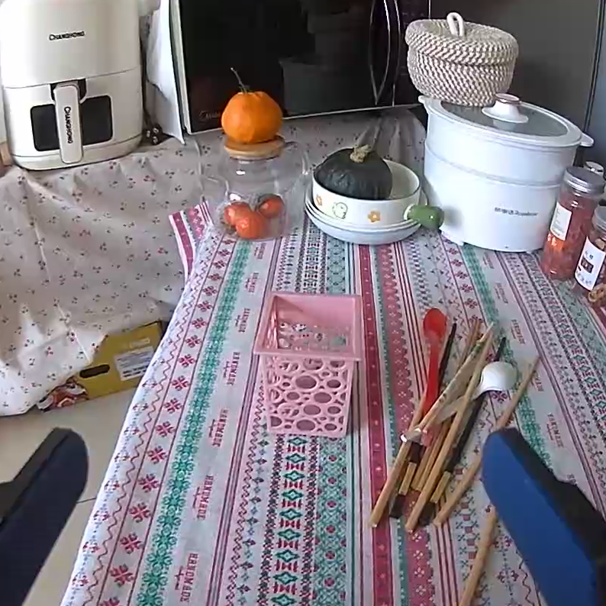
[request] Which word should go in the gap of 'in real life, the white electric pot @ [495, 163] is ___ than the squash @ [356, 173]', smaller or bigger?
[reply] bigger
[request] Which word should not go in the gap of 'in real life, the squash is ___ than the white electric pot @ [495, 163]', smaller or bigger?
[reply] bigger
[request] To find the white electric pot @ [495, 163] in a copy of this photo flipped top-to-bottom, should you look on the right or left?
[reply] right
